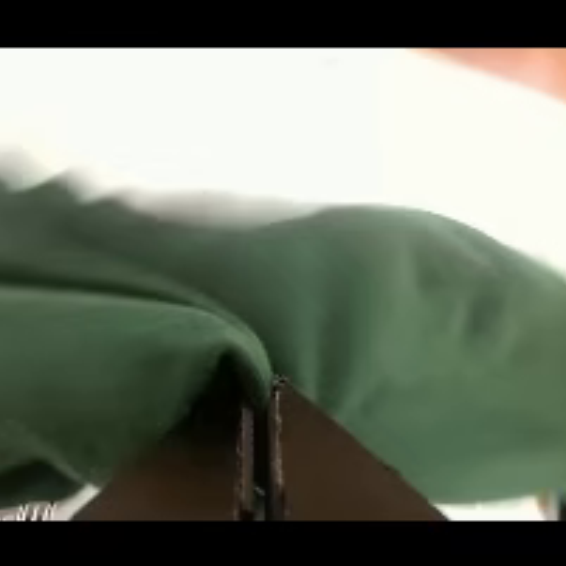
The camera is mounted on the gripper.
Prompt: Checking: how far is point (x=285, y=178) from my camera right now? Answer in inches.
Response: Somewhere near 23.5 in.

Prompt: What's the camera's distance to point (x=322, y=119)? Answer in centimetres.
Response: 61.2 cm.

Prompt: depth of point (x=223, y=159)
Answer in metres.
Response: Roughly 0.569 m from the viewpoint.

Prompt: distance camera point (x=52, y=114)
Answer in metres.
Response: Roughly 0.478 m.

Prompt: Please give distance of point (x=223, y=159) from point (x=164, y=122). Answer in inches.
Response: 2.3 in

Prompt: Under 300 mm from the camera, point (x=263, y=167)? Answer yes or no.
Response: No

